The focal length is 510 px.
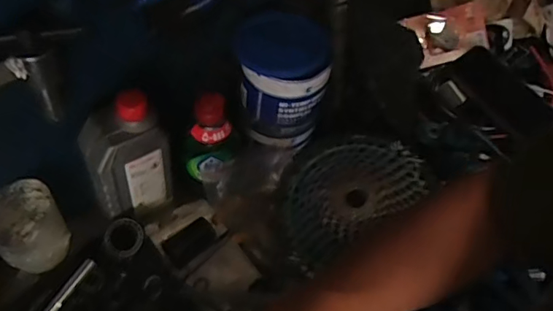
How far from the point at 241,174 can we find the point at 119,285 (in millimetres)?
184

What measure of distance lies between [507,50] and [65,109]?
0.613 m

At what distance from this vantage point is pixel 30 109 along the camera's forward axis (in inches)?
17.58

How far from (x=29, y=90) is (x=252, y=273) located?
0.310 meters

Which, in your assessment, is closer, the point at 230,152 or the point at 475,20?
the point at 230,152

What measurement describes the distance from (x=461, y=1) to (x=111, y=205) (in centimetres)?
55.8

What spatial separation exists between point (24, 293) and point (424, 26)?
602 mm

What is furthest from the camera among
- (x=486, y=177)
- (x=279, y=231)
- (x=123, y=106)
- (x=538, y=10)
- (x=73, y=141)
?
(x=538, y=10)

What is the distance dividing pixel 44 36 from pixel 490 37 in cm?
60.3

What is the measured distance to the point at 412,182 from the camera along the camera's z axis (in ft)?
1.959

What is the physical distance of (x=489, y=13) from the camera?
2.378 feet

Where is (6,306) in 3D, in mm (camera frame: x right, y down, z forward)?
(-278, 155, 525)

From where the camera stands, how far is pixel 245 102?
588 mm

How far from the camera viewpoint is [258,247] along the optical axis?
583 mm

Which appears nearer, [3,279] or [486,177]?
[486,177]

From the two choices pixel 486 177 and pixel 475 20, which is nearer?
pixel 486 177

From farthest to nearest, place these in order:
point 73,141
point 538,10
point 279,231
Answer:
point 538,10 → point 279,231 → point 73,141

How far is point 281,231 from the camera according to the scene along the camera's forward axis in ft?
1.997

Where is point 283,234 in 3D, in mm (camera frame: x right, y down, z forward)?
(8, 94, 607)

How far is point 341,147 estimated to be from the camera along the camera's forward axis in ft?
2.083

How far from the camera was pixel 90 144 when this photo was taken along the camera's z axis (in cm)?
51.0

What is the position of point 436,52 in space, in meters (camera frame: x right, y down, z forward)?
(0.226, -0.145, 0.719)

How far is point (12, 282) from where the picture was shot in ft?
1.768
